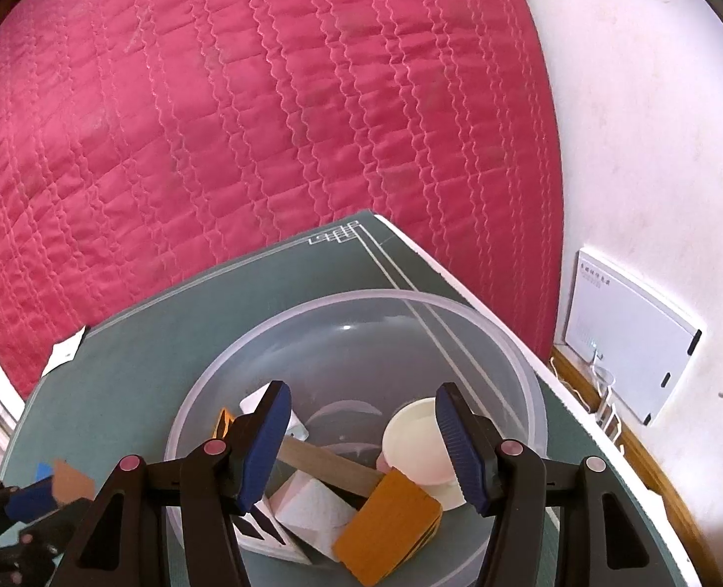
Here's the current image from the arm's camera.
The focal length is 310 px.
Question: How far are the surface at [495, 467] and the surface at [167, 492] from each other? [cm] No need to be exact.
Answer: ~9 cm

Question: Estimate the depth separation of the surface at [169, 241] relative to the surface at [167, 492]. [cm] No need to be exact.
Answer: ~40 cm

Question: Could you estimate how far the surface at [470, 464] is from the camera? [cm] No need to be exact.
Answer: ~7 cm

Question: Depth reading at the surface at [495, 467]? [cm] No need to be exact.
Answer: ~7 cm

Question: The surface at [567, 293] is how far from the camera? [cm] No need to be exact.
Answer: ~74 cm

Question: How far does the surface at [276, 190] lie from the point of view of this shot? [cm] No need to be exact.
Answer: ~48 cm

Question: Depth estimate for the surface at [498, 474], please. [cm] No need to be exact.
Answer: ~6 cm

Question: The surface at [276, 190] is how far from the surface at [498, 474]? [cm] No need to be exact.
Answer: ~50 cm

